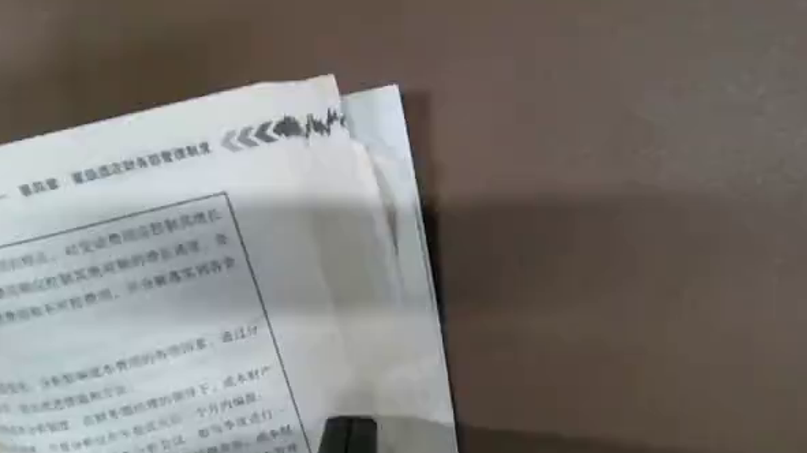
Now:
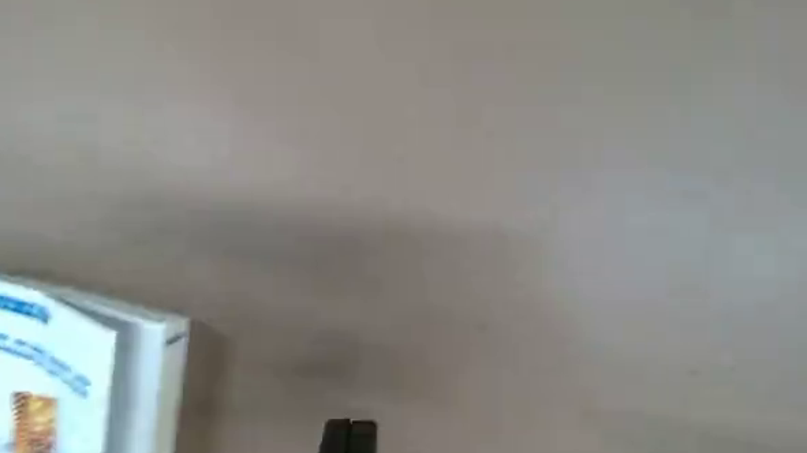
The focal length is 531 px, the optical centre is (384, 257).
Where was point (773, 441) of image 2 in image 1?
out of view
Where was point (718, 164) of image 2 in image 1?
out of view
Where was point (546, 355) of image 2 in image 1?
out of view
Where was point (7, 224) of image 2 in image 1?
[62, 62]
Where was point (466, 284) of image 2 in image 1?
out of view
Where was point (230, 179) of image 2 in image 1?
out of view
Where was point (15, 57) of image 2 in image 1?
out of view
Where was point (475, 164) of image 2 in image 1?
out of view
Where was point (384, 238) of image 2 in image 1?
out of view
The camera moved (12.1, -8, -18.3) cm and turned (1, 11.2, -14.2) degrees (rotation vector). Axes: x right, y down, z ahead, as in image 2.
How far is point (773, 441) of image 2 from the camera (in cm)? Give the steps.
In image 1: out of view, so can't triangulate
Estimated depth ≈ 25.8 cm
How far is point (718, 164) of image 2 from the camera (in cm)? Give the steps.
In image 1: out of view, so can't triangulate
Estimated depth ≈ 25.8 cm
